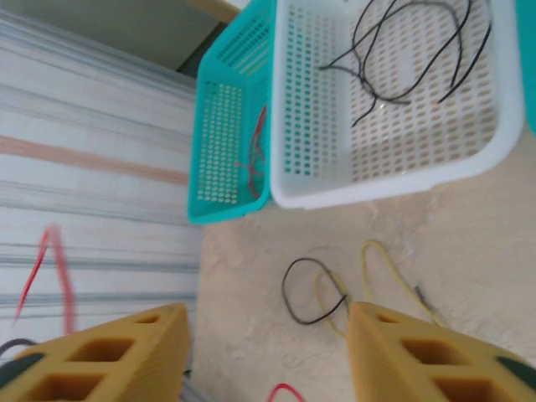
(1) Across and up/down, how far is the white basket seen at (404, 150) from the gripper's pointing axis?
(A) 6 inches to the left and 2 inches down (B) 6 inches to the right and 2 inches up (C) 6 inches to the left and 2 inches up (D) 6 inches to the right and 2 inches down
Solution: (D)
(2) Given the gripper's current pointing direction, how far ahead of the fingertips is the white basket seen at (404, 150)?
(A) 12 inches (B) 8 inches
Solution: (A)
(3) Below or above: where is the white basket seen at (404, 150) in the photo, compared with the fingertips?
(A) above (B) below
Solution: (A)
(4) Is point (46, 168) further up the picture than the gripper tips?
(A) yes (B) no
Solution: (A)
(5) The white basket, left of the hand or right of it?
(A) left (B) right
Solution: (B)
